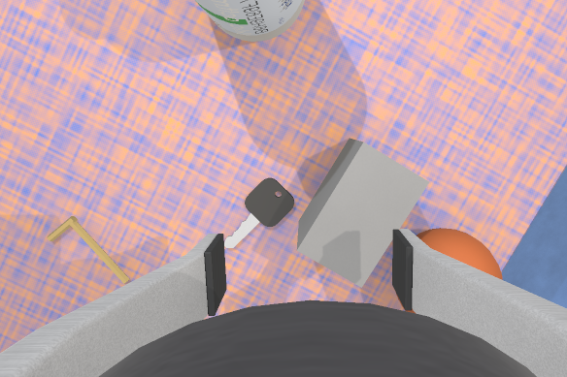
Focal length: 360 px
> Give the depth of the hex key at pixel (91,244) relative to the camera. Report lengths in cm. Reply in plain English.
The estimated depth of the hex key at pixel (91,244) from the camera is 22.1 centimeters.
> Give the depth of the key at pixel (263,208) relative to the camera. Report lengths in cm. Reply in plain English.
The estimated depth of the key at pixel (263,208) from the camera is 22.1 centimeters.
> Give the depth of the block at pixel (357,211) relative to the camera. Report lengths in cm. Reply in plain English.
The estimated depth of the block at pixel (357,211) from the camera is 17.0 centimeters.
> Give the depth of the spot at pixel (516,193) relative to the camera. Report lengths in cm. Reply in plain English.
The estimated depth of the spot at pixel (516,193) from the camera is 22.6 centimeters.
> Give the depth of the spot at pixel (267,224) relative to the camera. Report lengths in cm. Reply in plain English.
The estimated depth of the spot at pixel (267,224) from the camera is 22.2 centimeters.
